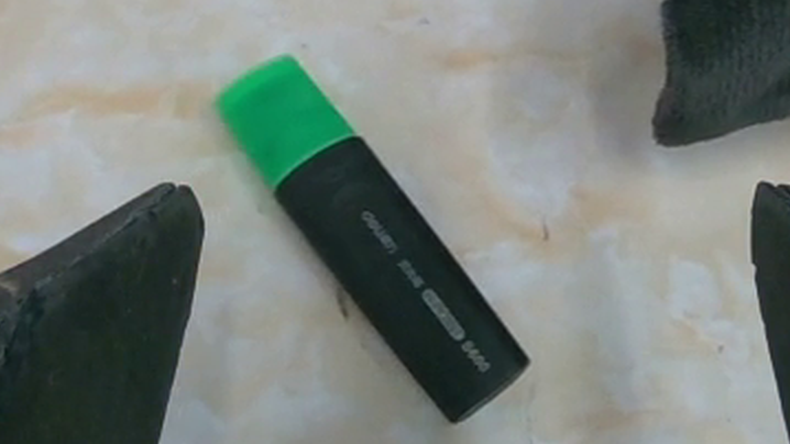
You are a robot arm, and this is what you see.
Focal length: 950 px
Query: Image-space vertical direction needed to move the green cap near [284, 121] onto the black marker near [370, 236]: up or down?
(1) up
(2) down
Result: 2
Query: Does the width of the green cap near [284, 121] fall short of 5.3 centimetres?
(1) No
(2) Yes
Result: 2
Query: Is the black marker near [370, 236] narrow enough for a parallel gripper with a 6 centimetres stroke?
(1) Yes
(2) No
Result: 1
